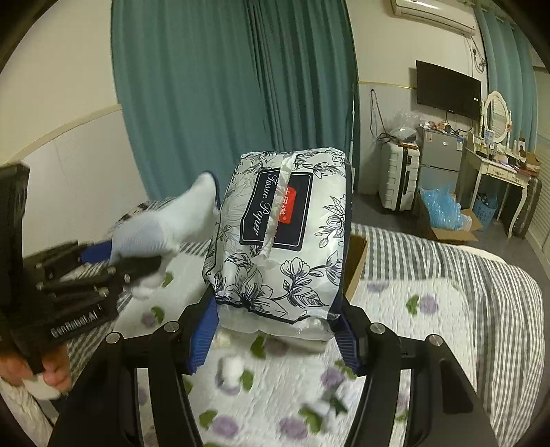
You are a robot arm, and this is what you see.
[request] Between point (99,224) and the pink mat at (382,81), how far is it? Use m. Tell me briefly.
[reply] I don't see a pink mat.
[request] From the camera, how far is point (212,162)? Use m. Tell me briefly.
[reply] Depth: 1.320 metres.
[request] Tell me the distance between the camera and point (198,345). Use m. Tell me briefly.
[reply] 0.074 metres.
